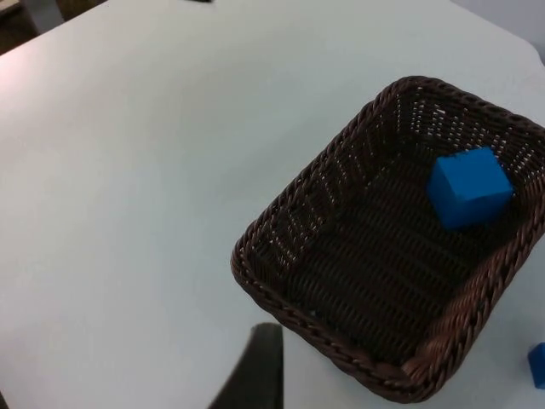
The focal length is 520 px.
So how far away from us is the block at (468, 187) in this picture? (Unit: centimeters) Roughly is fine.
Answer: 45
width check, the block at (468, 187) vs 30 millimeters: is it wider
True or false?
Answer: True
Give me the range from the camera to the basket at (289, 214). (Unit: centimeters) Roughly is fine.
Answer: 46
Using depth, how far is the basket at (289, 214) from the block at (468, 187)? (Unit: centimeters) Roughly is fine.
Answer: 16
